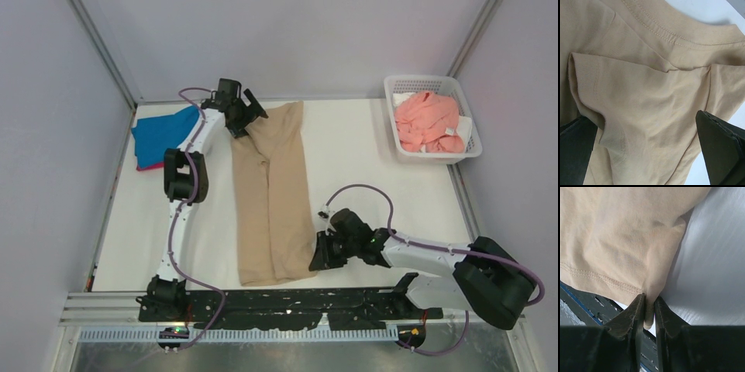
Measured along the approach axis, the fingertips are short of the tan shirt at x=615, y=233 by 0.03 m.
Aligning the TCP with the tan shirt at x=615, y=233 requires a shift to the left.
